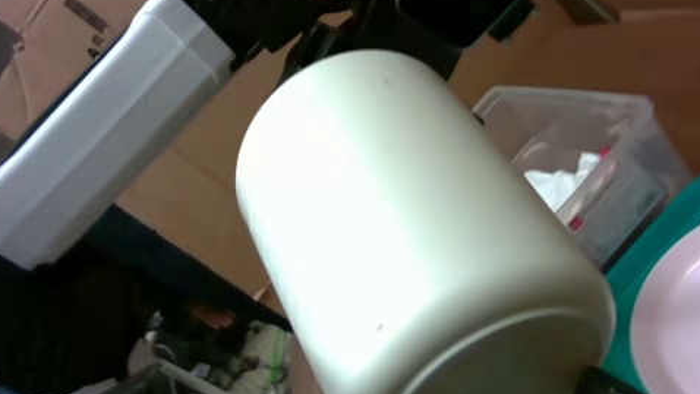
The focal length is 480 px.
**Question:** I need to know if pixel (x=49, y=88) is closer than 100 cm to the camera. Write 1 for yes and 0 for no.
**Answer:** 1

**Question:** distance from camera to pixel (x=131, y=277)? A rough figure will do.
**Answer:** About 36 cm from the camera.

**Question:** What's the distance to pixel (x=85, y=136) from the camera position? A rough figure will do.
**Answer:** The depth is 27 cm.

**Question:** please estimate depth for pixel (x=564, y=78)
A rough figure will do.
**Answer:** Looks like 74 cm.

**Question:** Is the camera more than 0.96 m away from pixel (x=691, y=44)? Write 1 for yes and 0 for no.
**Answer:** 0

